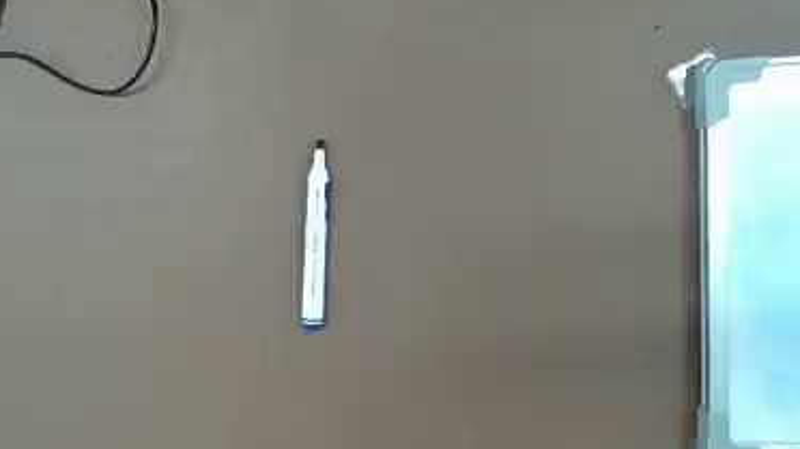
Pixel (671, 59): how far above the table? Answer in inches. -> about 0 inches
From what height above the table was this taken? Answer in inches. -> about 24 inches
